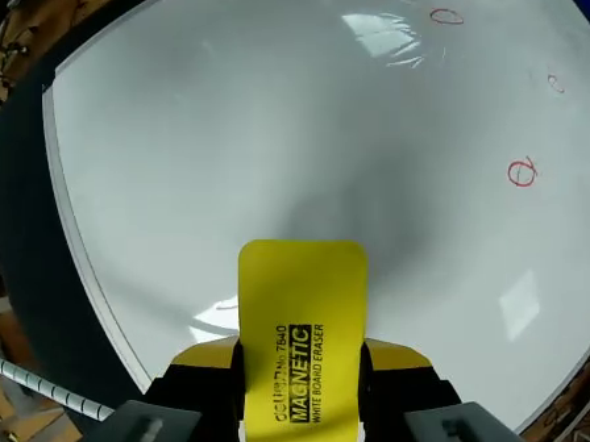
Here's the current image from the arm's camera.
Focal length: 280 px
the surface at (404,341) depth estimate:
16.6 centimetres
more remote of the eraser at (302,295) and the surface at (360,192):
the surface at (360,192)
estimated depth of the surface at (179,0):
18.0 centimetres
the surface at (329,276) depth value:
9.3 centimetres
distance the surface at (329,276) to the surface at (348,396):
4.7 centimetres
